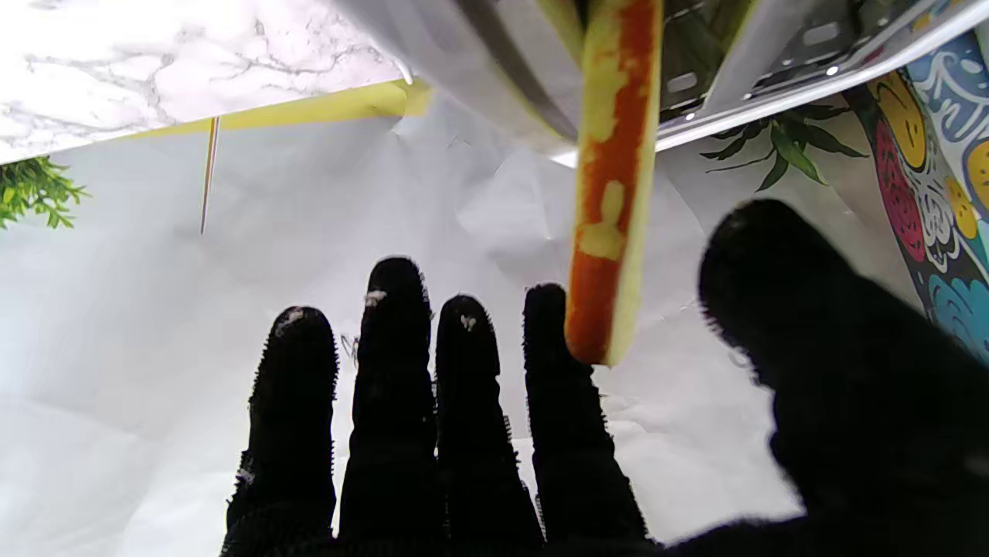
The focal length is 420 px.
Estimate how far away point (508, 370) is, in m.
0.706
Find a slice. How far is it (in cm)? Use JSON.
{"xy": [623, 41], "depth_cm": 6.6}
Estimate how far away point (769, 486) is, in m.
0.645
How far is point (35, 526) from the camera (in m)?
0.497
